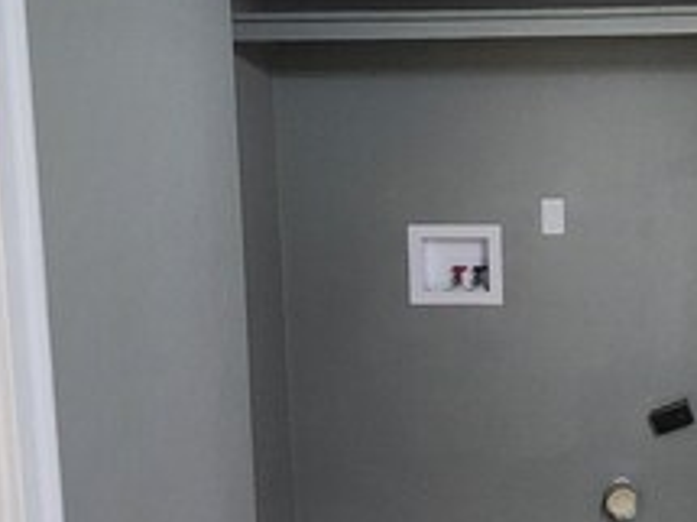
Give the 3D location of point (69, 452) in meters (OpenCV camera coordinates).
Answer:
(-0.31, 0.22, 1.16)

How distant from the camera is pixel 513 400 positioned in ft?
9.00

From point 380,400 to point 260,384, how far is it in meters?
0.39

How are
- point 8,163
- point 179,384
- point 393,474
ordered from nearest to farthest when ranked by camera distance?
1. point 8,163
2. point 179,384
3. point 393,474

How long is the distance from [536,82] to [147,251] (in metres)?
1.52

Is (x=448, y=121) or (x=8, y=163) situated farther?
(x=448, y=121)

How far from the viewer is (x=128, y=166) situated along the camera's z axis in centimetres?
128

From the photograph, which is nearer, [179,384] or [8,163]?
[8,163]

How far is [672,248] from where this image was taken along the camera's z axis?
250cm

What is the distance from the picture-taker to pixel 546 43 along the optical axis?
247 cm

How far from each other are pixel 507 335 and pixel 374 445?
571 mm

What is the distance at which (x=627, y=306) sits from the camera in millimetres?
2574

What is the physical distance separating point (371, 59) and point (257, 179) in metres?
0.49

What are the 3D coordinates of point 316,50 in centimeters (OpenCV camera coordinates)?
(-8, -65, 266)

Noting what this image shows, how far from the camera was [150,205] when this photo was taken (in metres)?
1.35

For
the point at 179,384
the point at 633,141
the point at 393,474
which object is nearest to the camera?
the point at 179,384

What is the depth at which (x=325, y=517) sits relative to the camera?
300 centimetres

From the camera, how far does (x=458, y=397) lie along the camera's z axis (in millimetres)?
2787

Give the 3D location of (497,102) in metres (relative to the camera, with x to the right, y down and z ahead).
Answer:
(0.46, -0.49, 2.55)

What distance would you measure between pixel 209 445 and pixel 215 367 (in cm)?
13

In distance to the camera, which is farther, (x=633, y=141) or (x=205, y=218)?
(x=633, y=141)

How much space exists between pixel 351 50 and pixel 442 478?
1401mm

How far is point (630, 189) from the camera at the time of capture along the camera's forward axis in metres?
2.49
